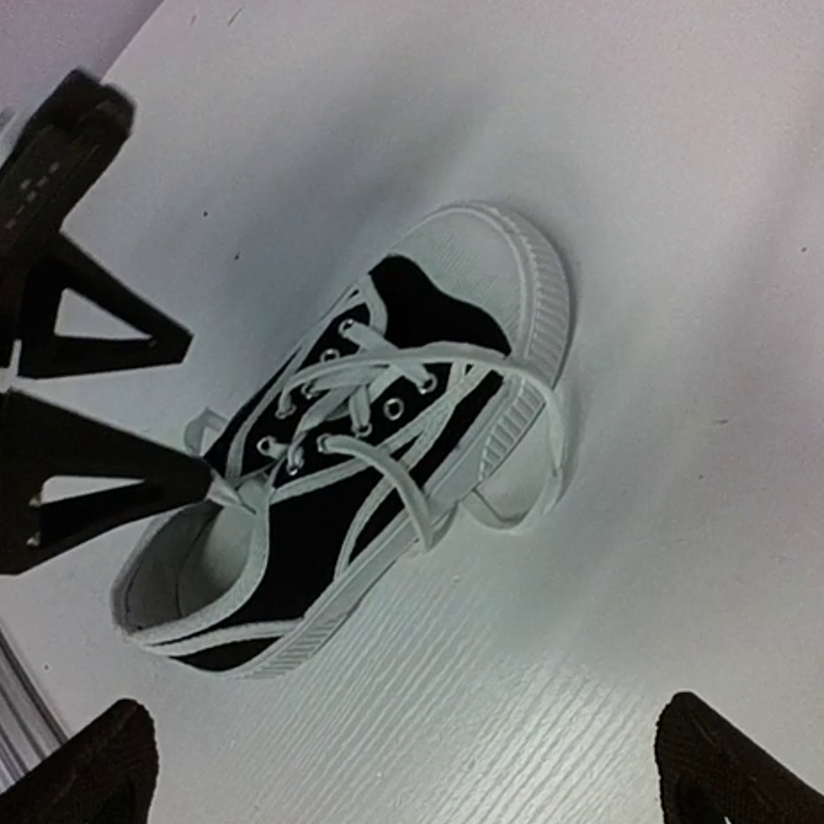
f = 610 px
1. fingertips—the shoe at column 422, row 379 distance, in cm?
15.6 cm.
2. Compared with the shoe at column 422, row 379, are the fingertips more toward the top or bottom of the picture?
Bottom.
